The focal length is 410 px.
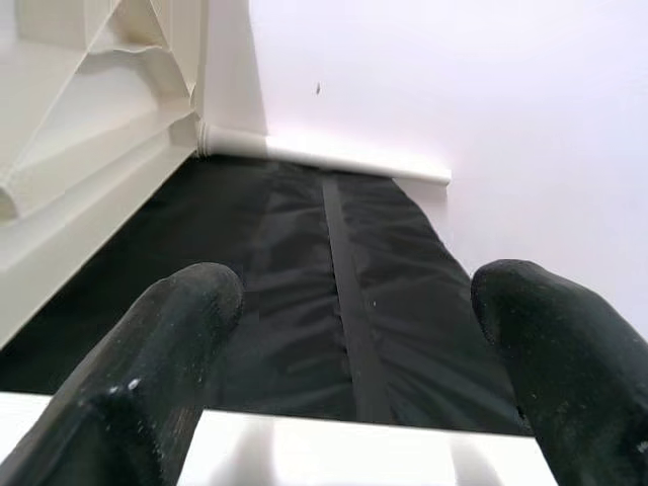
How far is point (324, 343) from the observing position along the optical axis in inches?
9.71

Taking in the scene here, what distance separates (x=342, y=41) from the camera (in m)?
0.50

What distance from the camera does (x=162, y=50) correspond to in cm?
35.4

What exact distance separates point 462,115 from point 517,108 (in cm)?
6.8

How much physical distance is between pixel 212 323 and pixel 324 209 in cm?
37.3

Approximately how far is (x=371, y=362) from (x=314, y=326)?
0.05m

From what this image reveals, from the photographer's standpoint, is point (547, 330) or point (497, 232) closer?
point (547, 330)

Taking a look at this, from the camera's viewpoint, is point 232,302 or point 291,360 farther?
point 291,360

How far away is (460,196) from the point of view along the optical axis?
0.55 m

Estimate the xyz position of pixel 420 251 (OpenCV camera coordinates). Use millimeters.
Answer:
(92, 12, 389)

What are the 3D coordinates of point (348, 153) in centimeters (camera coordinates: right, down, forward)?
(3.3, -11.6, 55.0)

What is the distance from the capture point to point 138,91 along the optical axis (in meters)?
0.37

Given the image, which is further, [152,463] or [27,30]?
[27,30]

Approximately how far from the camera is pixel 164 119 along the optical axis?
0.43 m

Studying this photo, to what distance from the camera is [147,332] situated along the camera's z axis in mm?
64

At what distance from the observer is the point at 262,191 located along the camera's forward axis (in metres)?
0.46

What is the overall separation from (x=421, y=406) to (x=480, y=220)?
16.20 inches

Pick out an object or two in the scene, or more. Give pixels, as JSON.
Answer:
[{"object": "leg", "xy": [334, 452]}]
